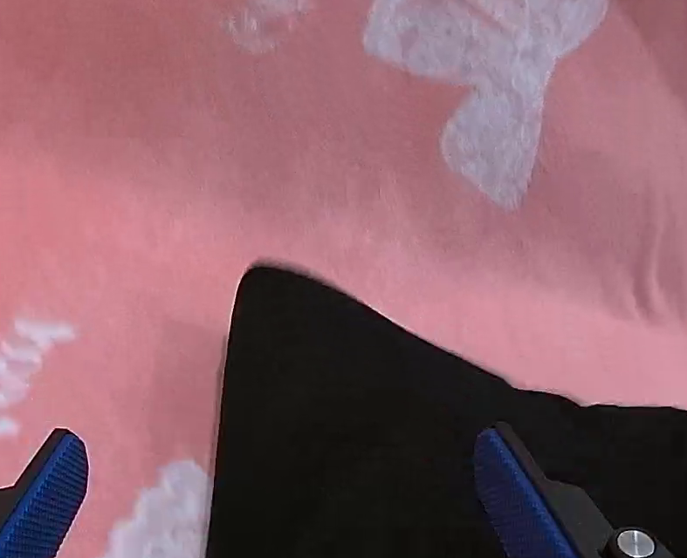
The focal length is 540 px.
Input: How far from the camera would you say the spot at (325, 216) is? Roughly is fine. Use a full sentence.
Output: The camera sees the spot at (325, 216) at a depth of 44 centimetres.
Input: How far is the spot at (575, 202) from me, looking through this camera? Roughly is fine. Use a full sentence.
Output: The picture puts the spot at (575, 202) at a depth of 52 centimetres.
Input: What's the as-the-crow-flies distance from the spot at (97, 30) to the spot at (350, 18)? Roughly is fine. Use a full sentence.
Output: From the spot at (97, 30) to the spot at (350, 18) it is 20 centimetres.
Input: What's the distance from my viewpoint to the spot at (486, 275)? Roughly is fine. Use a full sentence.
Output: From the lens, the spot at (486, 275) is about 50 centimetres away.
